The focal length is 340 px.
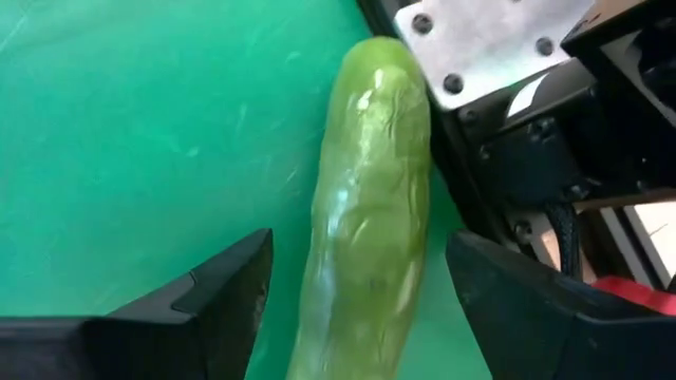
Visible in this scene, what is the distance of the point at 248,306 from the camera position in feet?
0.269

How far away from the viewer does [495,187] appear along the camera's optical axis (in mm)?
134

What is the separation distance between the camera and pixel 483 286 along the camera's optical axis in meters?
0.085

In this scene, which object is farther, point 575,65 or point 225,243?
point 225,243

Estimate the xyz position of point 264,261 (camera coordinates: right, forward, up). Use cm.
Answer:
(-2.0, 9.3, -1.9)

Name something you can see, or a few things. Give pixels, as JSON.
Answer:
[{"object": "cucumber", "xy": [369, 226]}]

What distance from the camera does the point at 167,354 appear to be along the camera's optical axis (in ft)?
0.163

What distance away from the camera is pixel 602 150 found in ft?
0.311

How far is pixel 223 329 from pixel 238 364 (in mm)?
15

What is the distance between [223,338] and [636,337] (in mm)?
69

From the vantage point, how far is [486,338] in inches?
3.35

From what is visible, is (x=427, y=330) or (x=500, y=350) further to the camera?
(x=427, y=330)

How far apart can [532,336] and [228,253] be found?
0.069 meters

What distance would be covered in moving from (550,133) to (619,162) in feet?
0.063

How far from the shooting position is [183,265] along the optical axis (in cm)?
14.7

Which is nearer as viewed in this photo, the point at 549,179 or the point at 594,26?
the point at 594,26

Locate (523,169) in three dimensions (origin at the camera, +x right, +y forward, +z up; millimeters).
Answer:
(64, 117, 7)

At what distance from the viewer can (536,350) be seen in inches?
2.66
